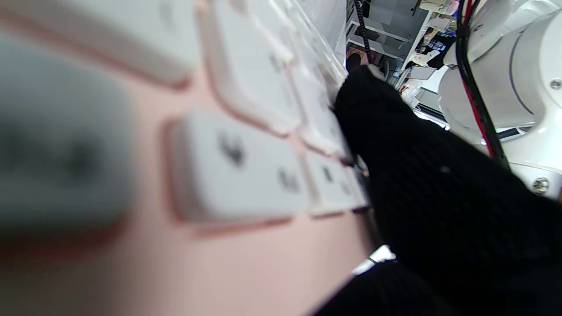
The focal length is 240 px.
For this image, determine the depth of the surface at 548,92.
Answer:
14.9 cm.
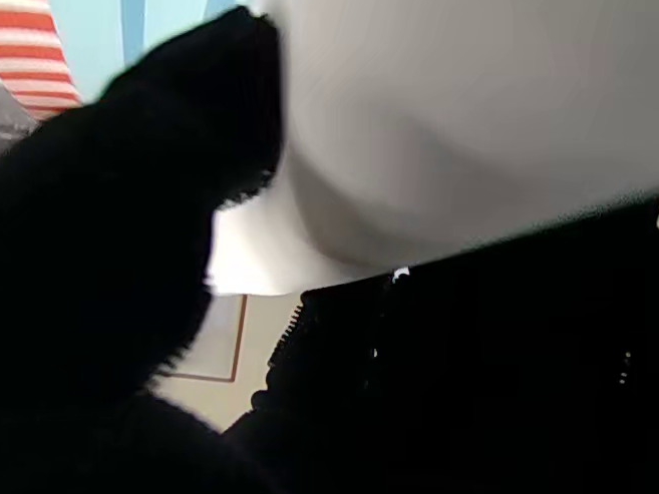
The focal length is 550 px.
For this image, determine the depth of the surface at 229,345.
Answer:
48.3 cm.
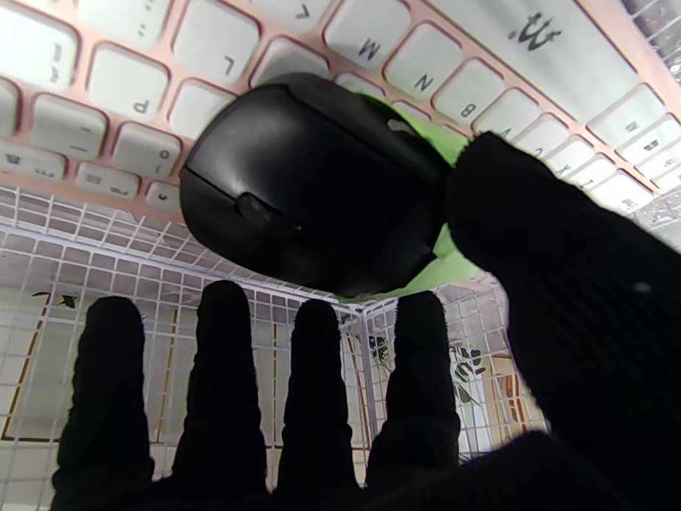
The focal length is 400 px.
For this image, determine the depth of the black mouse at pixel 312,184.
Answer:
9.7 cm.
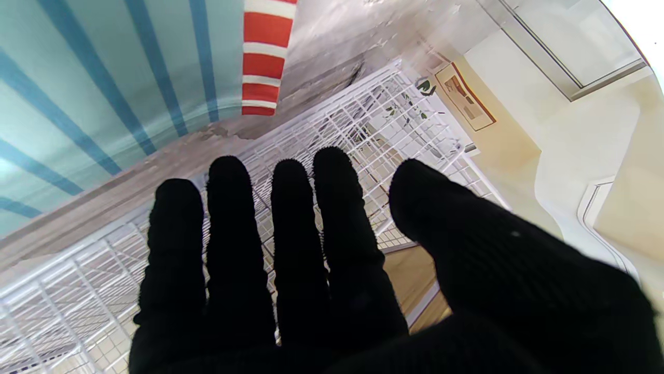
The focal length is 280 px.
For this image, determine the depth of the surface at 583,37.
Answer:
59.7 cm.
